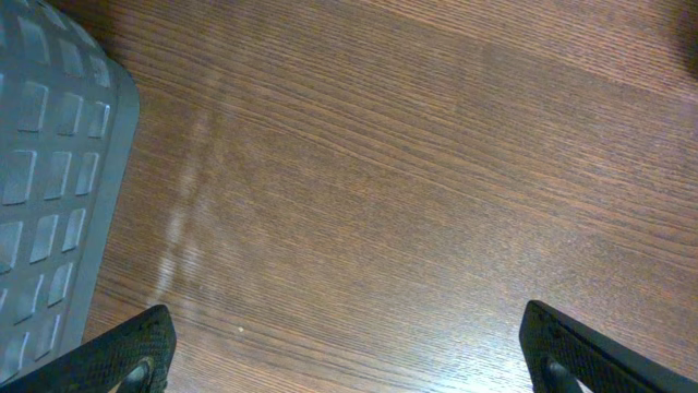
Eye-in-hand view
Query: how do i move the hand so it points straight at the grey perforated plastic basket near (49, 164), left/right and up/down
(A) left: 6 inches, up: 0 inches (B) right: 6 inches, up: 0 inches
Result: A
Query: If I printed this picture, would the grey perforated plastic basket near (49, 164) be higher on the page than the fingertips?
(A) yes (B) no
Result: A
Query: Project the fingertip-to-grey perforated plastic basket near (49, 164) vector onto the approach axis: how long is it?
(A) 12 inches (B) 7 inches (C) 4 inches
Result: C
